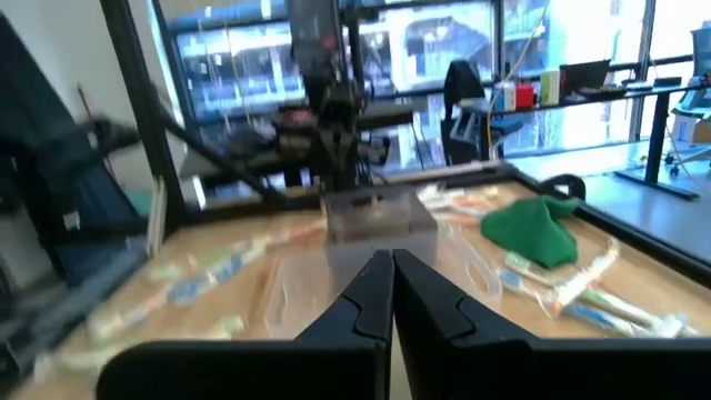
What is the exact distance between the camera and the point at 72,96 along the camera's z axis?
9.210 ft

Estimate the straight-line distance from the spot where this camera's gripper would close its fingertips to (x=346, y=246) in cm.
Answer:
28.8

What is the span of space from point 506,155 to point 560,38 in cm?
124.9

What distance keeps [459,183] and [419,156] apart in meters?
2.949

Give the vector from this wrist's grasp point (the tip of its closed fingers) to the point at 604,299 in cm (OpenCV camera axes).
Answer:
(23.8, 8.3, 25.7)

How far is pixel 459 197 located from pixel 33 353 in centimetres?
65.8

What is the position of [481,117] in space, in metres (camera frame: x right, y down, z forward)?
(0.863, -0.603, 2.618)

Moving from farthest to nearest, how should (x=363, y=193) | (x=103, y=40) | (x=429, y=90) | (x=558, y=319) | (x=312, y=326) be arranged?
(x=429, y=90), (x=103, y=40), (x=363, y=193), (x=558, y=319), (x=312, y=326)

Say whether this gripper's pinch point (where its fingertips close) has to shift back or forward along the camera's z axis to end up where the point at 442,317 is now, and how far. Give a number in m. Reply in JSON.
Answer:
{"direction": "back", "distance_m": 0.045}

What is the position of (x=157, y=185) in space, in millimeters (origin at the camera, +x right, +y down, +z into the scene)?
(-401, -29, 697)

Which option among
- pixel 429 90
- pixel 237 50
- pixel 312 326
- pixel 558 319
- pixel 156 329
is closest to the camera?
pixel 312 326

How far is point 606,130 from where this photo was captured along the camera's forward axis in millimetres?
3942

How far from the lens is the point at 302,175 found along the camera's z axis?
3.442ft

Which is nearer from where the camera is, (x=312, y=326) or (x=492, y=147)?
(x=312, y=326)

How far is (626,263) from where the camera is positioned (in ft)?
1.424

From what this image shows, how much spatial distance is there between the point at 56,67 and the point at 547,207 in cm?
354.7

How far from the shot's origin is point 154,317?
439 millimetres

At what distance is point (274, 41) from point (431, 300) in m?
3.679

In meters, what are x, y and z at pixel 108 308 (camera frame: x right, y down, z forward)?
(-0.335, 0.142, 0.468)

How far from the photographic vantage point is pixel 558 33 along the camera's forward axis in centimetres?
354.7

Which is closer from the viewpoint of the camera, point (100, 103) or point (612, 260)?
point (612, 260)

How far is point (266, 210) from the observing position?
0.753 m

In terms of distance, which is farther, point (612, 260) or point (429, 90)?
point (429, 90)

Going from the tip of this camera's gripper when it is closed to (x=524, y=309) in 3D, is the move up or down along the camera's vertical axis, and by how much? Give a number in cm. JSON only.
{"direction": "down", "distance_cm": 9.8}

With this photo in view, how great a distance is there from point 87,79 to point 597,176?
4481 millimetres

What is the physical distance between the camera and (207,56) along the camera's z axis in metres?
3.303

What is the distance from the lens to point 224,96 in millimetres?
3410
